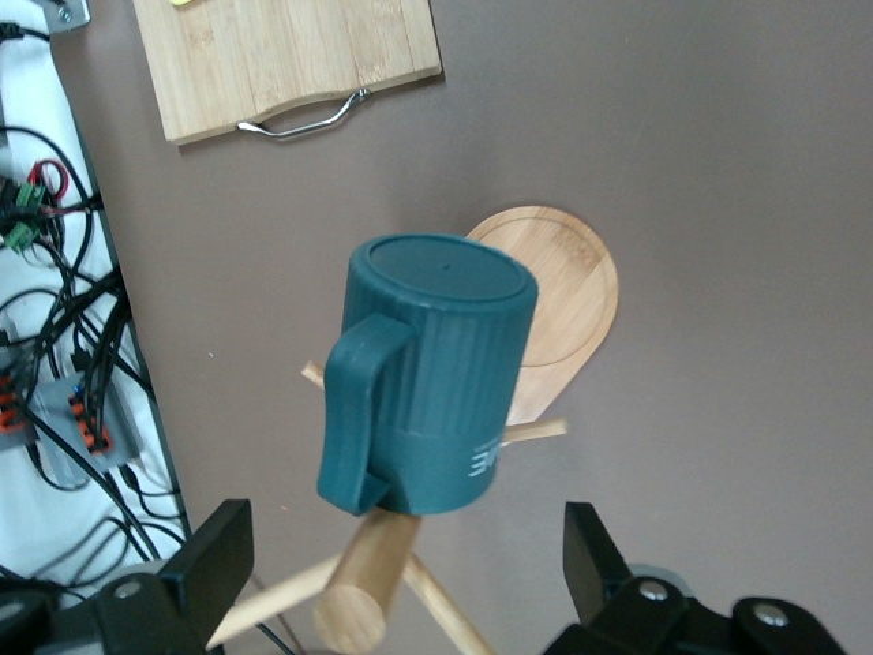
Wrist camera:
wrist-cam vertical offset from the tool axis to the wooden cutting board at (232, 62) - Up: 26cm
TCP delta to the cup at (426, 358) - Right: 1cm / up: 5cm / forward: 3cm
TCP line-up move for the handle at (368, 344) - Left: 1cm / up: 6cm
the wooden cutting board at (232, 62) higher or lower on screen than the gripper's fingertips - Higher
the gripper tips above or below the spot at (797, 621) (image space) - Above
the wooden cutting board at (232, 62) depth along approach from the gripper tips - 29cm
